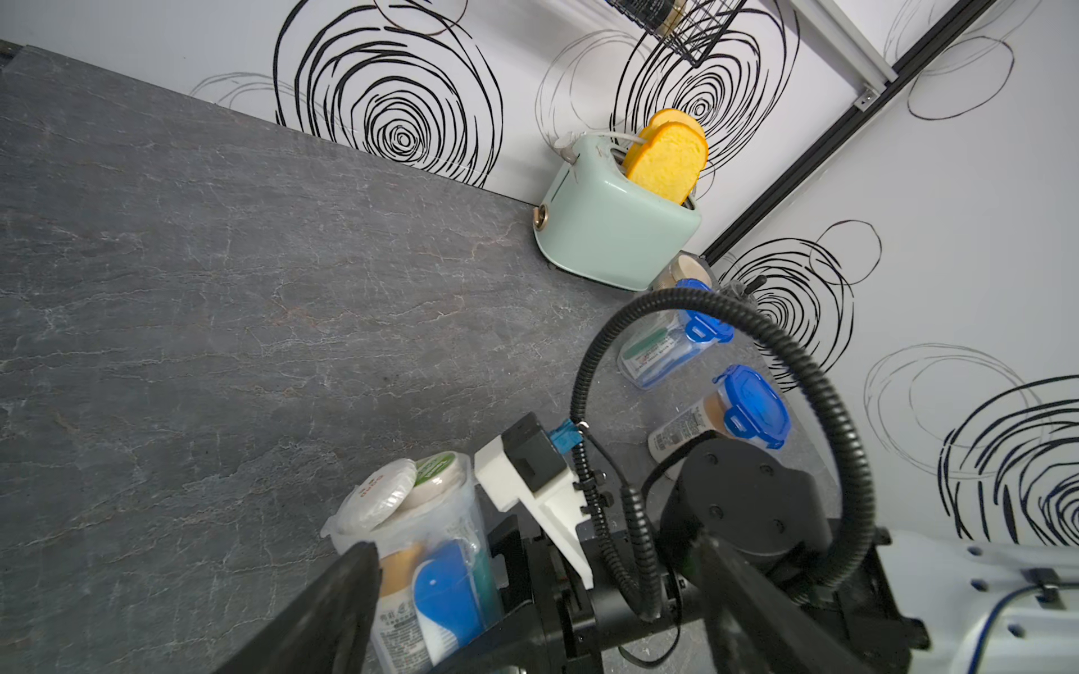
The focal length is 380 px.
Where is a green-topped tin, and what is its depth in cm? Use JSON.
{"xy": [438, 467], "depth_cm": 20.9}
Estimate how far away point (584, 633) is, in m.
0.192
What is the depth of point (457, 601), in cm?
19.6
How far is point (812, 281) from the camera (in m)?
0.781
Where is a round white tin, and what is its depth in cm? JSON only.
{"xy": [379, 496], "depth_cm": 18.7}
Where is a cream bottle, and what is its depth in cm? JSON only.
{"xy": [400, 619], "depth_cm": 18.7}
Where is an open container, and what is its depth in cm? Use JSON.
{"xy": [461, 513], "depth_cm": 20.4}
